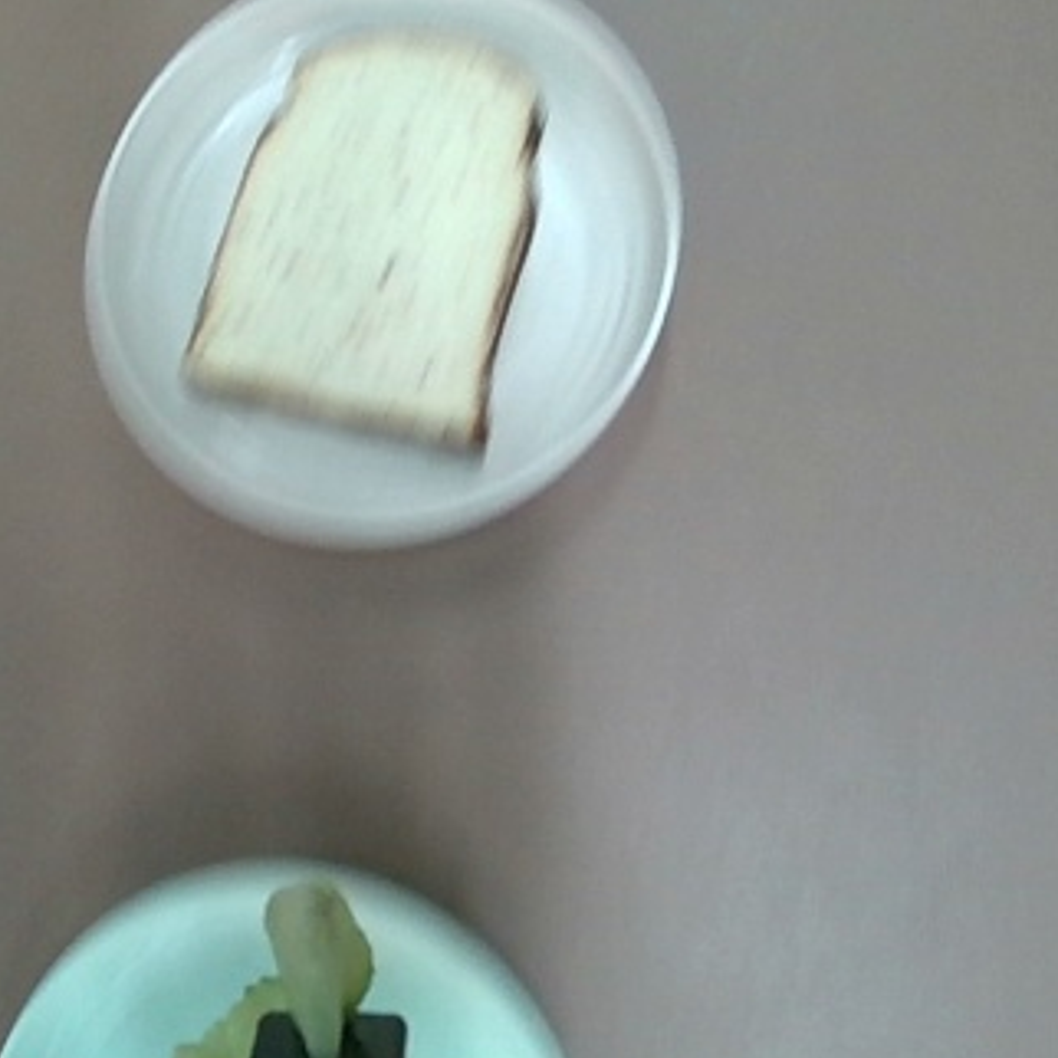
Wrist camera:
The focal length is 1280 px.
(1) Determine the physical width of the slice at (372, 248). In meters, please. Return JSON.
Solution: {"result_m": 0.102}
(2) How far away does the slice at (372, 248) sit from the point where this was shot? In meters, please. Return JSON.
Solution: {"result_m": 0.431}
